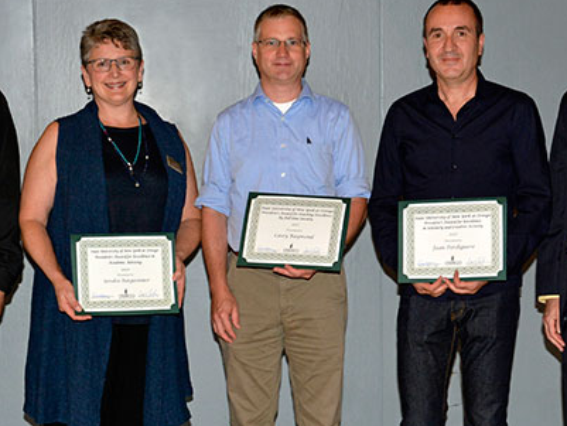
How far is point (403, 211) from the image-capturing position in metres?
3.44

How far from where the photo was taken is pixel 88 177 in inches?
131

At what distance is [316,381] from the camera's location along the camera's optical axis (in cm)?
358

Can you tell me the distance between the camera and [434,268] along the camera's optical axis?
3.41 metres

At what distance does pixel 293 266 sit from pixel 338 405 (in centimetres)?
53

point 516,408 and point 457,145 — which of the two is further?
point 516,408

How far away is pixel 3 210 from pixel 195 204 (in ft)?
2.19

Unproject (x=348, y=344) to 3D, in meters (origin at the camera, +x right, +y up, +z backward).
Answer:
(0.28, -0.57, -4.50)

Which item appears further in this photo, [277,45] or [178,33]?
[178,33]

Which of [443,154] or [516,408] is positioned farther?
[516,408]

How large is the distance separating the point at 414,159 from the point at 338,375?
2.59ft

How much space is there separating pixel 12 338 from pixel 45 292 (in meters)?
1.06

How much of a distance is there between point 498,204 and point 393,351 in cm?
130

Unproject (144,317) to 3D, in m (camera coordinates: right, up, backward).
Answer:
(-0.47, -0.35, -3.43)

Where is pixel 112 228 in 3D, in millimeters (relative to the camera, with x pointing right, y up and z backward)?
(-564, -51, -3358)

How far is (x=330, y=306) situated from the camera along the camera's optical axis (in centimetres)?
356

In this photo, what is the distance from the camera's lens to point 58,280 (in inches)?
130

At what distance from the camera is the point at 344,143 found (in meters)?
3.61

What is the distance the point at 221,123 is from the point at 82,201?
61 cm

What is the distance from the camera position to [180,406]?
3.49 meters

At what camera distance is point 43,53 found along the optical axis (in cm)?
429
